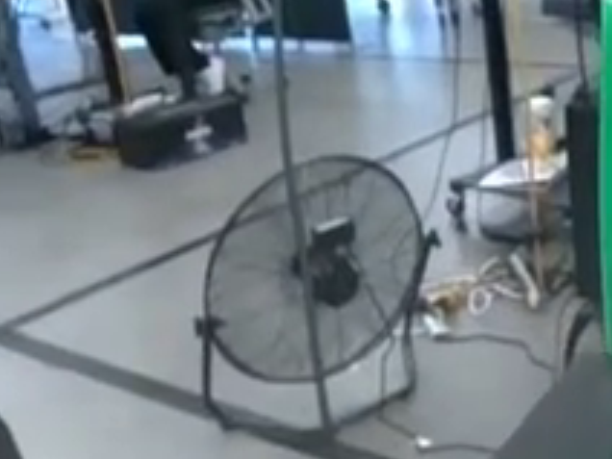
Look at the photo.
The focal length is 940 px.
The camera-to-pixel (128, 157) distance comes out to 4.61 metres.
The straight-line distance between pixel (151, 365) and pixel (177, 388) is 0.18 metres.
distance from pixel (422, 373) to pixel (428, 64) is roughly 3.59 metres
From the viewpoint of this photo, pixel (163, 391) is 2.52 metres away.
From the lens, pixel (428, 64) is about 5.66 metres away.
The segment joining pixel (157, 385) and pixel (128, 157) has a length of 2.22 metres.
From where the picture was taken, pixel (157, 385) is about 2.56 metres away.
